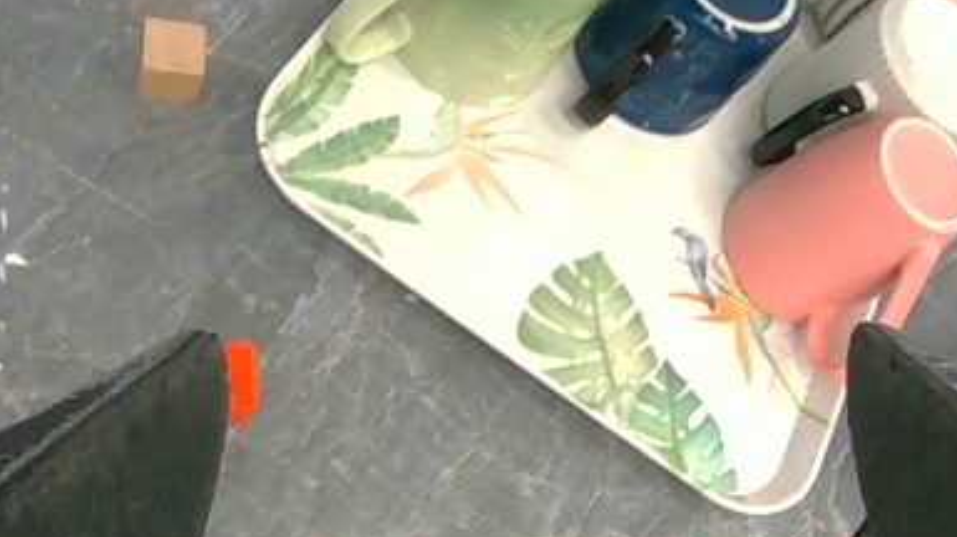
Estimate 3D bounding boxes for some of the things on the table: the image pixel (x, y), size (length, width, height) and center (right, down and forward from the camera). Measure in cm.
wooden cube: [172, 53]; [2.6, 2.3, 2.5]; [-13.0, -8.5, 46.1] cm

